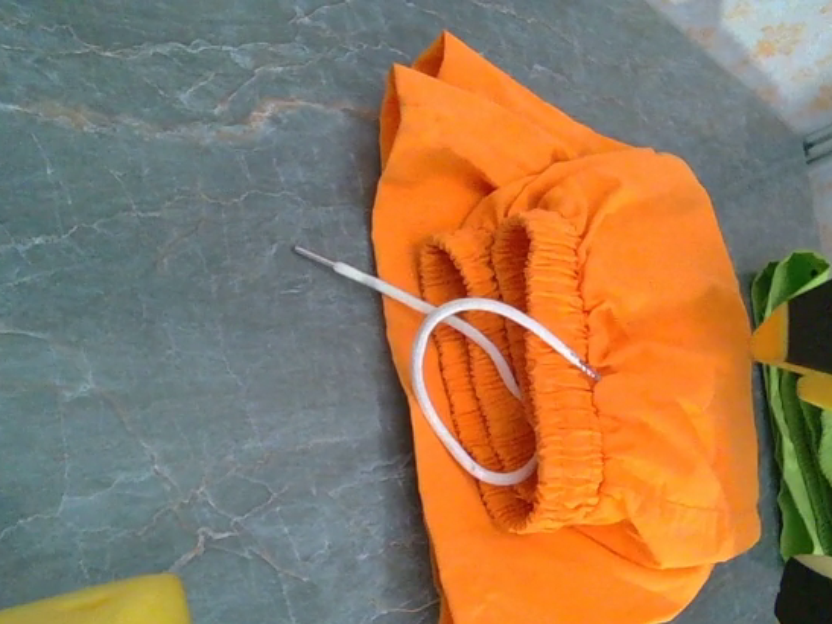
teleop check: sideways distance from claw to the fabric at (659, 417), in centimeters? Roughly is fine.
9 centimeters to the right.

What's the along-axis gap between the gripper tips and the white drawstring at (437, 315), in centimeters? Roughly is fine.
~18 centimeters.

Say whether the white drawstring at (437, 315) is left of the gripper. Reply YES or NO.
YES.

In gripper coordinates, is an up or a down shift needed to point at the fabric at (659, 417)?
Down.

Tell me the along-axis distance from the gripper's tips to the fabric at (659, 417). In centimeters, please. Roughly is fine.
~20 centimeters.

